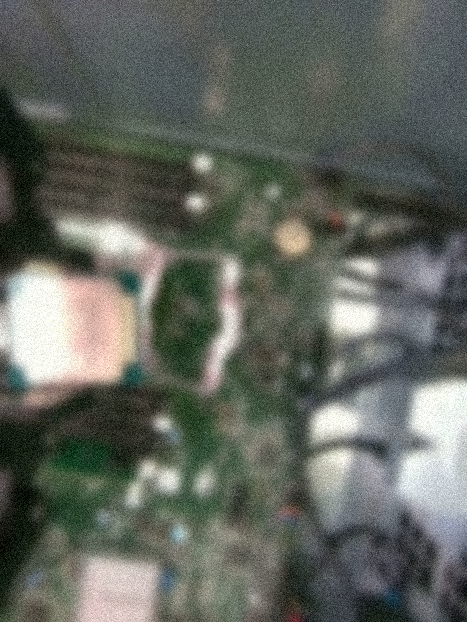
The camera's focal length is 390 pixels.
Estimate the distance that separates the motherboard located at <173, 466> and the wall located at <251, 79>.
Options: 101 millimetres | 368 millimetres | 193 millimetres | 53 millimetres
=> 193 millimetres
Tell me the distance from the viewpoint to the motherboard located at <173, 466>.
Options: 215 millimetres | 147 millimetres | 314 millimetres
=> 215 millimetres
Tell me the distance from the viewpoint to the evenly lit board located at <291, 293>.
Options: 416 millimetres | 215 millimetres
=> 215 millimetres
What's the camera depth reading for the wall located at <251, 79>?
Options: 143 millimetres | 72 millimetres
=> 143 millimetres
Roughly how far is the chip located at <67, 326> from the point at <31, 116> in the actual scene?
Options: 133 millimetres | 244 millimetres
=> 133 millimetres
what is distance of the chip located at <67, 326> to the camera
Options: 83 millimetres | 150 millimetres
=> 150 millimetres
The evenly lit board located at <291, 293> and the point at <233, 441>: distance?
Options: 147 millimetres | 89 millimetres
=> 89 millimetres
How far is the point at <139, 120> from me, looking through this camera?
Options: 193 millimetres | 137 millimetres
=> 193 millimetres
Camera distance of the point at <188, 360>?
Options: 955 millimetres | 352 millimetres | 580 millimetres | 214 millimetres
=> 214 millimetres
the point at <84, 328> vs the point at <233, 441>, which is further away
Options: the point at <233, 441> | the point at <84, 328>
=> the point at <233, 441>
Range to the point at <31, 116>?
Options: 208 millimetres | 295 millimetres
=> 208 millimetres
